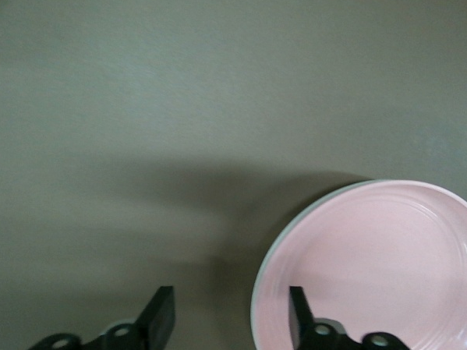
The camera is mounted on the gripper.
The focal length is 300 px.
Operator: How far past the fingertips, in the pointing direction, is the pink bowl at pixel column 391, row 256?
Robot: Around 78 millimetres
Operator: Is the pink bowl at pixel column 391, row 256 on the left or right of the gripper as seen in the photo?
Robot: Right
